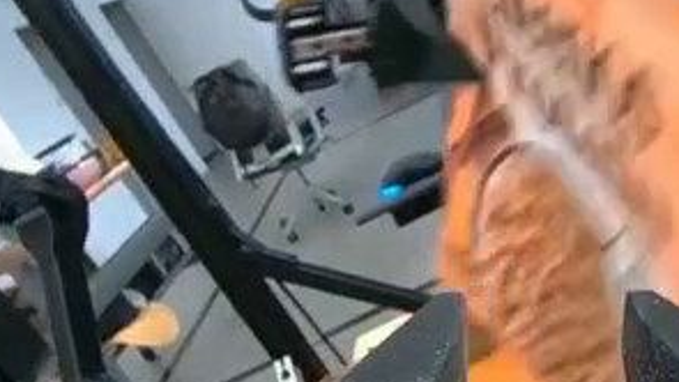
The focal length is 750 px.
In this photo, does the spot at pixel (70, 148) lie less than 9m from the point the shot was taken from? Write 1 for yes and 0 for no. 1
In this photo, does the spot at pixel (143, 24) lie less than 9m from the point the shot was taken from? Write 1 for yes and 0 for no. 1
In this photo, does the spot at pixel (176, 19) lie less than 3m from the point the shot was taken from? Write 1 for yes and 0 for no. 0
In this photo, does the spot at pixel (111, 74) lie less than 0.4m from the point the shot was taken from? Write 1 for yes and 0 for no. 0
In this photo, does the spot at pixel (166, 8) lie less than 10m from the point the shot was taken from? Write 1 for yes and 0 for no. 1
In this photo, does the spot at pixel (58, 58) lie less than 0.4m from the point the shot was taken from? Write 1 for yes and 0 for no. 0
